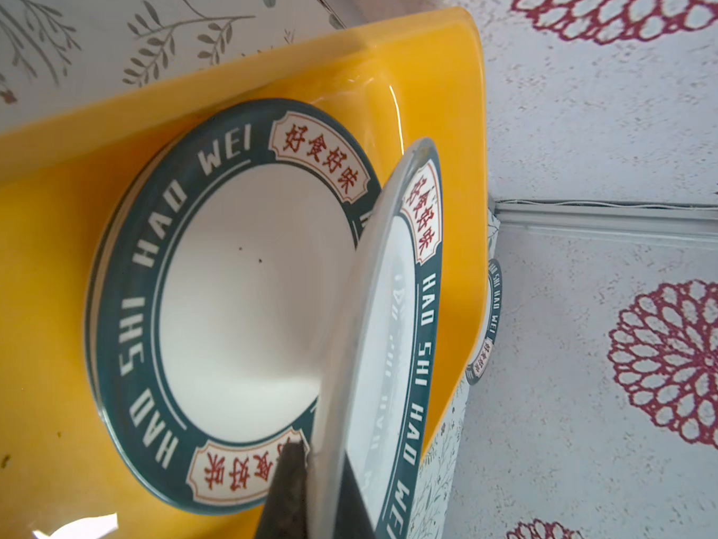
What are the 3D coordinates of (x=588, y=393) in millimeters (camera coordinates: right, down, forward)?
(352, 180, 613)

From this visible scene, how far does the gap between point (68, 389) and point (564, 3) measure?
0.364 metres

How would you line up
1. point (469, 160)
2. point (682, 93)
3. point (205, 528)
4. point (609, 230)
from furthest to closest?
point (609, 230) > point (682, 93) > point (469, 160) > point (205, 528)

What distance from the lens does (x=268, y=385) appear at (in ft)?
0.601

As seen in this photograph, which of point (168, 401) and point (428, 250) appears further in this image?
point (428, 250)

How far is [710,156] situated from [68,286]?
58.5 centimetres

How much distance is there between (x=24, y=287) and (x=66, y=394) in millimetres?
43

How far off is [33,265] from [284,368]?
121mm

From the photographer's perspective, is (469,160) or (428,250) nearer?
(428,250)

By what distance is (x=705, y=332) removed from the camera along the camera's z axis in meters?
0.560

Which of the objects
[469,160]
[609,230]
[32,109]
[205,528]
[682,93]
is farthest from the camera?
[609,230]

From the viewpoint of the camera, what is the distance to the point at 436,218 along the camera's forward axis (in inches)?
7.18

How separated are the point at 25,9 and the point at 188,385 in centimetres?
13.9

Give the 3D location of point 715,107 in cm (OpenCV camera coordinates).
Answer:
(30.8, -13.4, 35.3)

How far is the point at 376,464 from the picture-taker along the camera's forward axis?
17.6 centimetres

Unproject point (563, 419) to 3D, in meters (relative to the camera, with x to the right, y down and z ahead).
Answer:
(0.322, 0.224, 0.624)

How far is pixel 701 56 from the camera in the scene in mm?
299

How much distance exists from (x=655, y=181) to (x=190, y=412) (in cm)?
60.7

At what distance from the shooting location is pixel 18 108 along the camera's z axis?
0.103 meters

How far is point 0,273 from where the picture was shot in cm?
10.2

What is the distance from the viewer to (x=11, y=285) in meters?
0.105

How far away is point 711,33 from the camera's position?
27.7 cm
